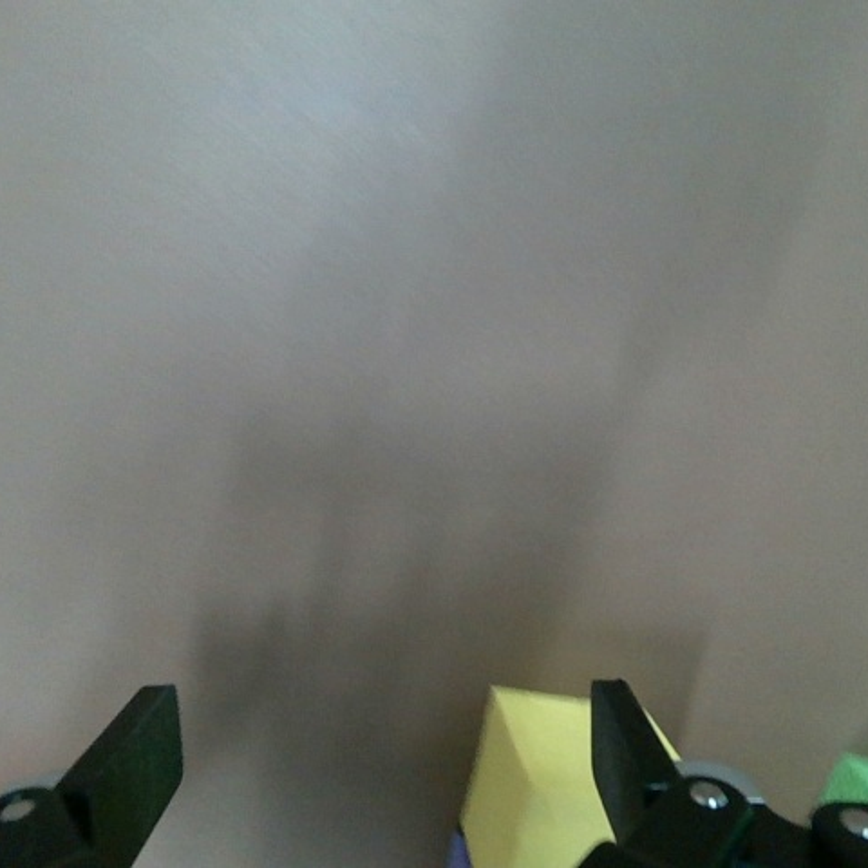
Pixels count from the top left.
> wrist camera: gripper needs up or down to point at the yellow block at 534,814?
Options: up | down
down
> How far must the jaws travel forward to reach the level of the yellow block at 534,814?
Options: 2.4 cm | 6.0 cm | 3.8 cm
3.8 cm
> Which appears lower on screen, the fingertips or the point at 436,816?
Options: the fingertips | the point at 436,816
the point at 436,816
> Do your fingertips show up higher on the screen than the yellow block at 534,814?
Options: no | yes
yes
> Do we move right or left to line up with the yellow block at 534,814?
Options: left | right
right
